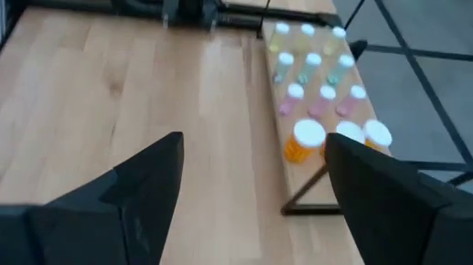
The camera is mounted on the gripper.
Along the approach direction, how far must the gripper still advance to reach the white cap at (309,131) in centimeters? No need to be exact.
29
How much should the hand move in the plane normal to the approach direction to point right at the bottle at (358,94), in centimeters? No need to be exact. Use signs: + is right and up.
21, -11
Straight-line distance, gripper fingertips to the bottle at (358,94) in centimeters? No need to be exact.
45
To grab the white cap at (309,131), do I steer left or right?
right
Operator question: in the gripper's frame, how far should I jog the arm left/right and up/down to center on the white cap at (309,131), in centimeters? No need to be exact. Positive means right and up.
11, -14
